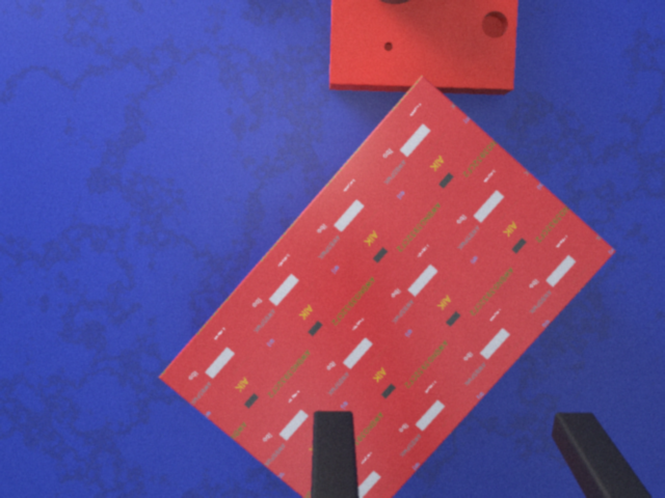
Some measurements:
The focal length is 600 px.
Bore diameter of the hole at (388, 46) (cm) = 0.6
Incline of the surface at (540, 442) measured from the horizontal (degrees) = 0
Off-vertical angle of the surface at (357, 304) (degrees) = 90
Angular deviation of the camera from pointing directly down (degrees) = 5
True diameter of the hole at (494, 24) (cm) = 1.7
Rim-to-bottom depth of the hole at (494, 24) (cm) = 1.1
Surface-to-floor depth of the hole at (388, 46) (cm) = 0.6
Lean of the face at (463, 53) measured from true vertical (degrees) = 90
